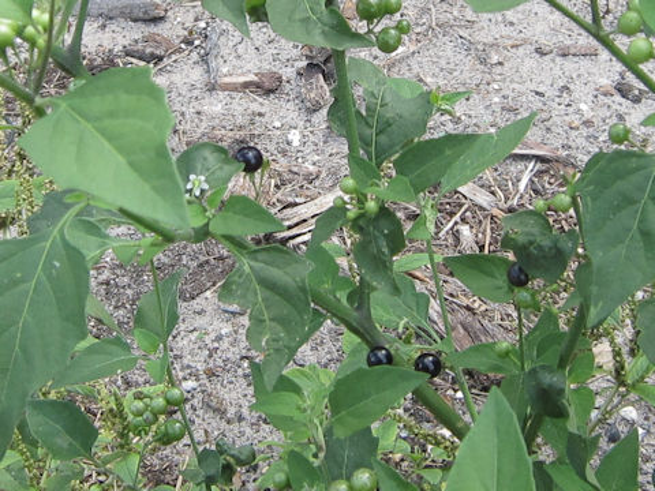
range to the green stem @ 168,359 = 44.6 centimeters.
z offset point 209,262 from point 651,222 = 30.7 centimeters.
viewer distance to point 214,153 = 40.3 centimeters.
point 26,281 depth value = 35.4 centimeters.
